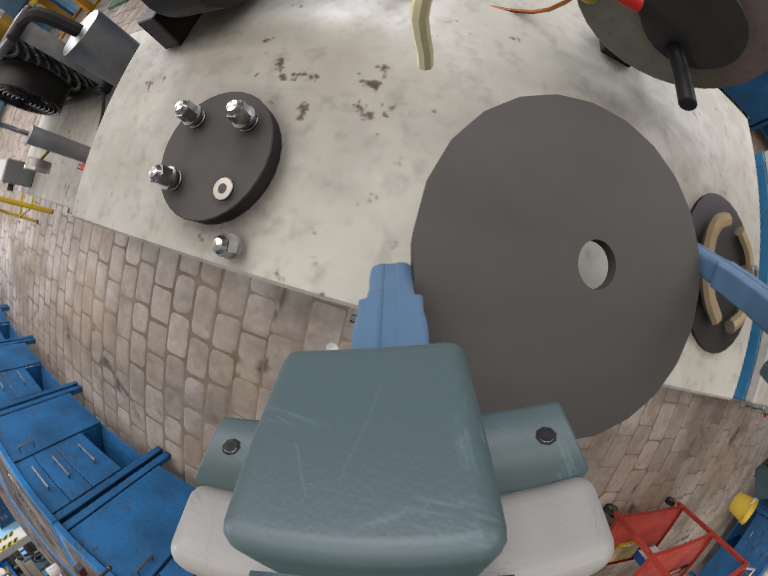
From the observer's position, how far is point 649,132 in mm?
251

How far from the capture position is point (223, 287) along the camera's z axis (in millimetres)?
1176

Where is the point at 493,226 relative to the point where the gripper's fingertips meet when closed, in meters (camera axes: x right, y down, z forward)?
(0.050, -0.025, -0.024)

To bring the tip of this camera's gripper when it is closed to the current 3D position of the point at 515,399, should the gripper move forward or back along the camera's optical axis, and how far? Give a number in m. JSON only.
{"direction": "back", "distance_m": 0.022}

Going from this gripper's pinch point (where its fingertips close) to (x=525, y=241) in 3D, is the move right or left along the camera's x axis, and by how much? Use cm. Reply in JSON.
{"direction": "right", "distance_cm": 6.7}

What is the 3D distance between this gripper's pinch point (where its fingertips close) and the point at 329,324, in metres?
1.011

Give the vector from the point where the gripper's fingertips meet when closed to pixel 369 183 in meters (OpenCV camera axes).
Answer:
(-0.018, -0.092, 0.109)

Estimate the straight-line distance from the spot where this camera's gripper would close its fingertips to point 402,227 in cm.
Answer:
11.9

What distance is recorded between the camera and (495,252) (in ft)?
0.475

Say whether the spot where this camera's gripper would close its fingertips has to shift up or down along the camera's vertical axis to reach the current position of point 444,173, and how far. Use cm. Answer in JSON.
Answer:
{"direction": "up", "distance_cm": 5.1}

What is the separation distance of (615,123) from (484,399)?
0.617 feet

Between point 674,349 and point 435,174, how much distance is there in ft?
0.639

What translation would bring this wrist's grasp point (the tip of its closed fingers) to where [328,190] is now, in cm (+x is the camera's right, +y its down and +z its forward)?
(-5.7, -8.7, 11.2)

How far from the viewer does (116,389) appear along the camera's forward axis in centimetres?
125.6

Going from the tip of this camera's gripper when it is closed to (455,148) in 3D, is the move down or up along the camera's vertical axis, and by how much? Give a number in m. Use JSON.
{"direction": "up", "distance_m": 0.066}

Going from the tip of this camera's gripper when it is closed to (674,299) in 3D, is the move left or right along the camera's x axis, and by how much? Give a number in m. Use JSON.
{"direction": "right", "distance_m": 0.184}

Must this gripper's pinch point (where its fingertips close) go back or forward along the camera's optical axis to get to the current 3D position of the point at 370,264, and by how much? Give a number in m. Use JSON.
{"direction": "forward", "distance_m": 0.111}

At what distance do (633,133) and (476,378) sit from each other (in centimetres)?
18.7

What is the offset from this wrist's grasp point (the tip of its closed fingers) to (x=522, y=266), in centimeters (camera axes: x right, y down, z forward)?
(6.5, -0.5, -2.4)

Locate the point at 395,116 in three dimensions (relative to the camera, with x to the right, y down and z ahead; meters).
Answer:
(0.011, -0.171, 0.273)
